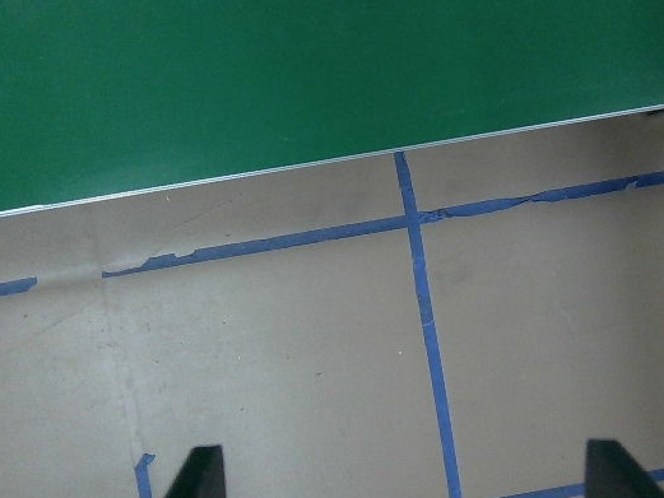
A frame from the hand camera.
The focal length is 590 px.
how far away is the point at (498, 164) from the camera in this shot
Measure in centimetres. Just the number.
46.9
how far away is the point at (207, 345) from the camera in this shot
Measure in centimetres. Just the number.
48.2
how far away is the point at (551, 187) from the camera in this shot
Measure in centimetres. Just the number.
46.9
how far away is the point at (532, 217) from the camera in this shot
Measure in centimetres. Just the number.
47.0
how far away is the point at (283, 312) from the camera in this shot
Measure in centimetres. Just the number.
47.9
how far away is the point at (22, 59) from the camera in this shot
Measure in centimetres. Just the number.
40.7
